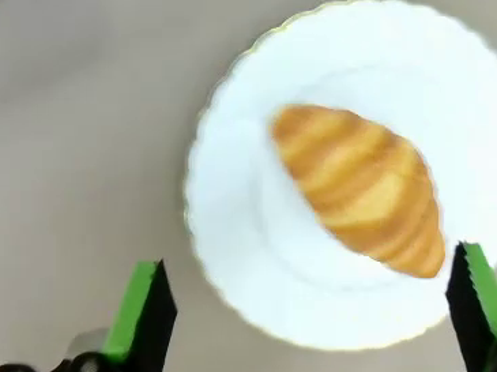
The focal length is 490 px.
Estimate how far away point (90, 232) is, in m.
0.283
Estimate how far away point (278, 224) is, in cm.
29.0
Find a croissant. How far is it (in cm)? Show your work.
Position in the image: (360, 173)
Edge pixels: (325, 226), (409, 142)
Span in pixels = sqrt((409 - 325)^2 + (226 - 142)^2) = 119 px
Physical span: about 6.7 cm
Distance from the camera = focal length * physical span / span in pixels = 490 * 6.7 / 119 = 27.6 cm
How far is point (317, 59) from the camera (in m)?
0.274
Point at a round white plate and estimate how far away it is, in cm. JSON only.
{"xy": [390, 60], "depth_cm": 28.2}
